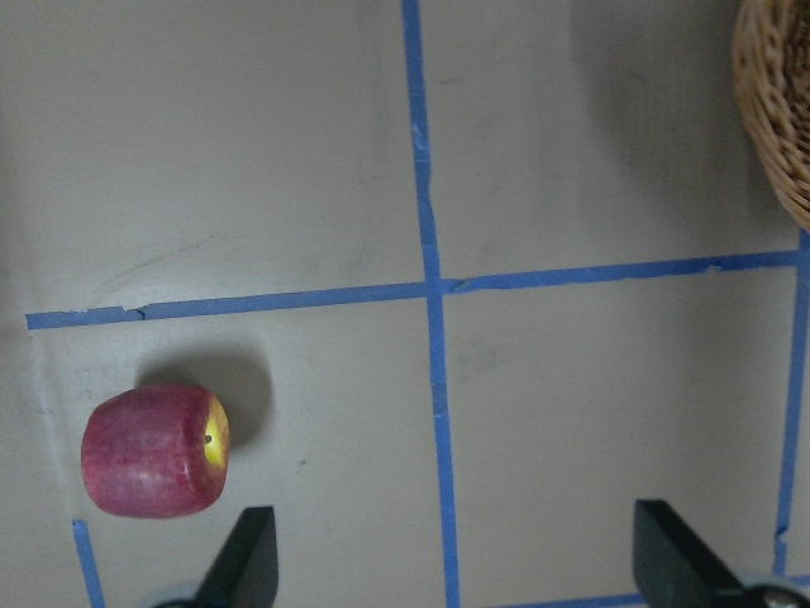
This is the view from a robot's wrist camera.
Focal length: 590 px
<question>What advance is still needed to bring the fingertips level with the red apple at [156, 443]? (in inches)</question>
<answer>~6.0 in</answer>
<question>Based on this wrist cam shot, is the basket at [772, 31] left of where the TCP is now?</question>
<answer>no</answer>
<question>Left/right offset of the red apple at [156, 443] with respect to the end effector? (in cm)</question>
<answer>left 14.7 cm</answer>
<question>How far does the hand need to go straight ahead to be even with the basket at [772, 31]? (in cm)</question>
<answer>~13.0 cm</answer>
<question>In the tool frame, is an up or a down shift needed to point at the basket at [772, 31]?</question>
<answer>up</answer>
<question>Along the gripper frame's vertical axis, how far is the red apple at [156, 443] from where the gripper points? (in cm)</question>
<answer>down 3.4 cm</answer>
